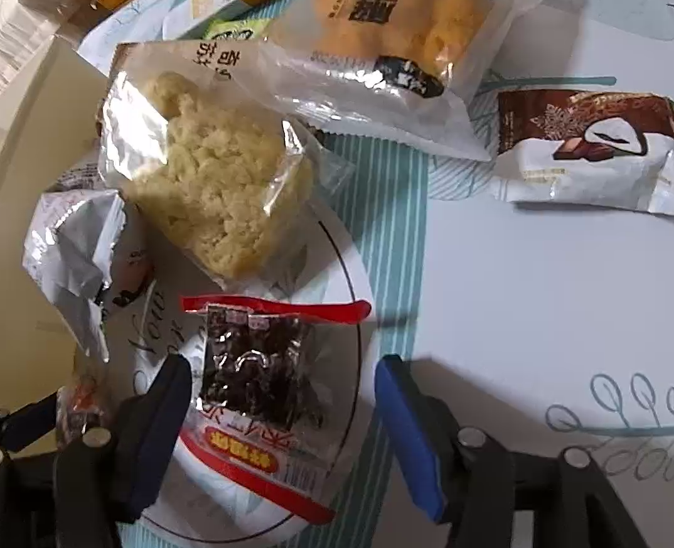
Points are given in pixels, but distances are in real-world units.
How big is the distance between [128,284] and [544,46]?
0.218 m

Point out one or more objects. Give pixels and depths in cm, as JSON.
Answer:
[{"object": "red-edged packet", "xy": [263, 395], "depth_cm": 12.8}]

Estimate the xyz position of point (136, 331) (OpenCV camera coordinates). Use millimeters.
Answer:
(-107, 32, 186)

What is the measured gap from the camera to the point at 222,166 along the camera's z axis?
129mm

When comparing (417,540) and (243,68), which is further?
(243,68)

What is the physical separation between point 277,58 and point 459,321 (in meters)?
0.117

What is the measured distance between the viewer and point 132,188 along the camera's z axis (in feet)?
0.443

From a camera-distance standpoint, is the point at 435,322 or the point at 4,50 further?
the point at 4,50

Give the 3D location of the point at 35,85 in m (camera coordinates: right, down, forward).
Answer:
(-0.174, -0.113, 0.155)

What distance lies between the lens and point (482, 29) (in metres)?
0.104

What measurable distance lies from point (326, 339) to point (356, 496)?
6.1 cm

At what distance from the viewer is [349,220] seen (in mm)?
150

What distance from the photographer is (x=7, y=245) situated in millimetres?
154

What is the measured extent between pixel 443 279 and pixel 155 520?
7.26 inches

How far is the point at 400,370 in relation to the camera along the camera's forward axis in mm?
109

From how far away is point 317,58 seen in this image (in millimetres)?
120

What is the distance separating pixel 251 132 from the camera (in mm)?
129

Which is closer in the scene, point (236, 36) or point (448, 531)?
point (448, 531)
